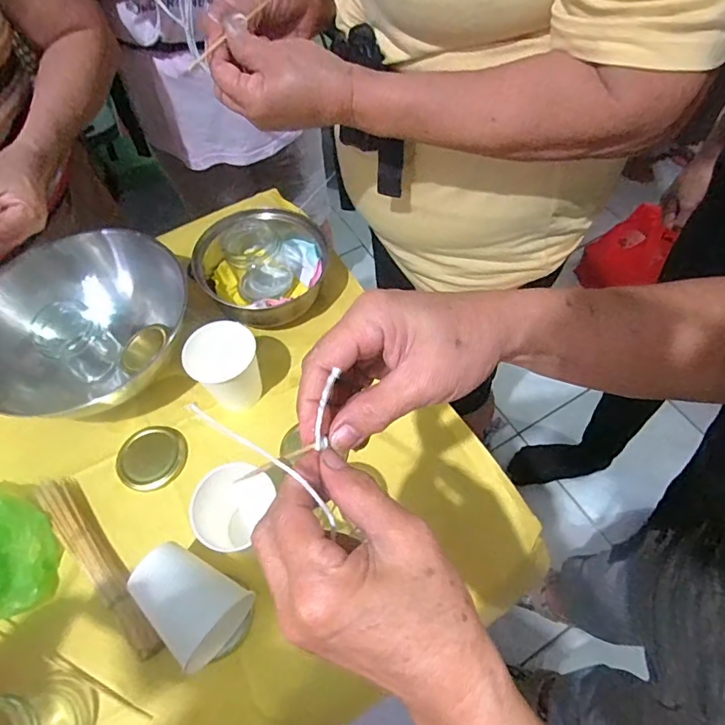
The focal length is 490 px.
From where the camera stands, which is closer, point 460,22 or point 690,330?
point 690,330

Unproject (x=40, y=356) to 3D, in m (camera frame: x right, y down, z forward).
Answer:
(-0.341, -0.007, 0.516)

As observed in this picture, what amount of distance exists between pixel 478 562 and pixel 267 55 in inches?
18.81

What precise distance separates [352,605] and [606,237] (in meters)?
1.327

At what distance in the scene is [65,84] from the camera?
0.528 m

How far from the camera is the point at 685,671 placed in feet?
1.147

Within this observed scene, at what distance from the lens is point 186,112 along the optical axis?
69.9 centimetres

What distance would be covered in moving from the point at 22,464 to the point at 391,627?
0.507m

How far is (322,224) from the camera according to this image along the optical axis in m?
1.032

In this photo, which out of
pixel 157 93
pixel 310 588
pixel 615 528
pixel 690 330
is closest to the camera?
pixel 310 588

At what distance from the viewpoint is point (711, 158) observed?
24.57 inches

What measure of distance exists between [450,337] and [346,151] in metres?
0.360

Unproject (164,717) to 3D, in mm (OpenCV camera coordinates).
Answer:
(-165, 296, 406)

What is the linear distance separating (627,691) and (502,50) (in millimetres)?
789

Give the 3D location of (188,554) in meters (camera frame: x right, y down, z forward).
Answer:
(-0.157, 0.173, 0.438)

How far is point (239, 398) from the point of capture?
554 millimetres

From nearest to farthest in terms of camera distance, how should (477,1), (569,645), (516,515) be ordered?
(477,1), (516,515), (569,645)

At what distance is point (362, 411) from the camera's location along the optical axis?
24.9cm

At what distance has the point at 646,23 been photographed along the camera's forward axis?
0.322 metres

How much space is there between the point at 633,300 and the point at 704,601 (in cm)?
23.7

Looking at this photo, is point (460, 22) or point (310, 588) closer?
point (310, 588)

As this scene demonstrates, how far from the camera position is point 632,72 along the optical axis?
1.106 ft

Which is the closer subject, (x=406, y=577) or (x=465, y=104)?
(x=406, y=577)
